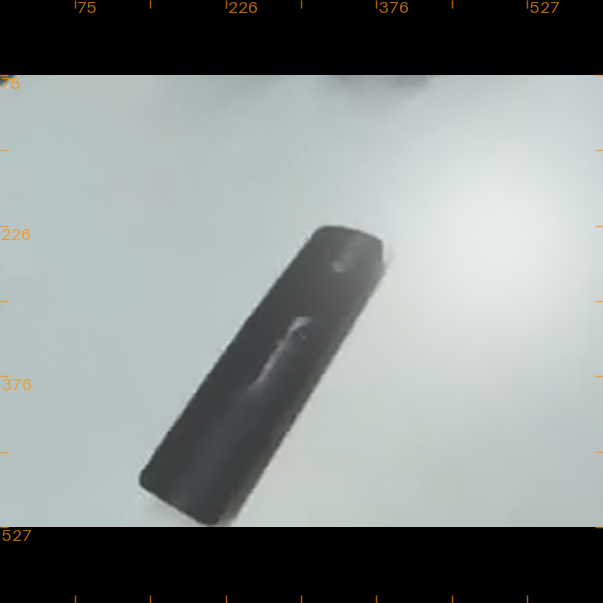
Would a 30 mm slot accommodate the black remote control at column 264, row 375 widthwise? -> Nope.
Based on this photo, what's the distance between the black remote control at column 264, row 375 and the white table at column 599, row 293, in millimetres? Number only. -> 159
